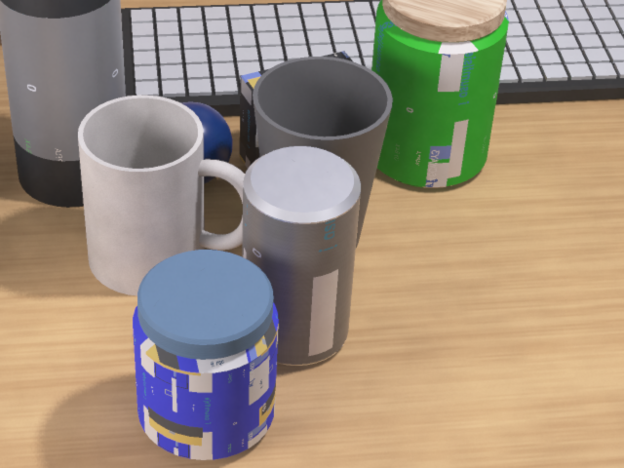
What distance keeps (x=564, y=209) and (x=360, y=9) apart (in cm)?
25.3

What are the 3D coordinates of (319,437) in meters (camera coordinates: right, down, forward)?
(0.004, 0.116, 0.815)

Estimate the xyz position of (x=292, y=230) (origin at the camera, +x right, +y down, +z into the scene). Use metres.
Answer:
(-0.011, -0.002, 0.778)

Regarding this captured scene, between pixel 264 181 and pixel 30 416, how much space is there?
19.2 cm

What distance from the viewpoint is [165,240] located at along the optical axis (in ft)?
2.843

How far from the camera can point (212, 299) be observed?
75.6 cm

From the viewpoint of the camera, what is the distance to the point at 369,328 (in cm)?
88.1

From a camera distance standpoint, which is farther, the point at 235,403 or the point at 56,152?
the point at 56,152

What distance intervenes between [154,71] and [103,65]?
15.3 centimetres

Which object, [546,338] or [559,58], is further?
[559,58]

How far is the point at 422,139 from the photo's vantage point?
0.950 m

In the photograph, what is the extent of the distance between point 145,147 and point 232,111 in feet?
0.455

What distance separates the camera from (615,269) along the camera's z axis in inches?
36.65

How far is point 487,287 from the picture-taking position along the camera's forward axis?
913 mm

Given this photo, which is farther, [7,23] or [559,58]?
[559,58]

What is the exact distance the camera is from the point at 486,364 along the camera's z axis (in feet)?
2.831

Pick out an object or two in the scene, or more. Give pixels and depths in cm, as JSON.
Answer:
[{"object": "mug", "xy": [147, 199], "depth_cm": 84.1}, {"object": "jar", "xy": [206, 354], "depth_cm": 73.9}]

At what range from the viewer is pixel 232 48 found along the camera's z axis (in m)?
1.076
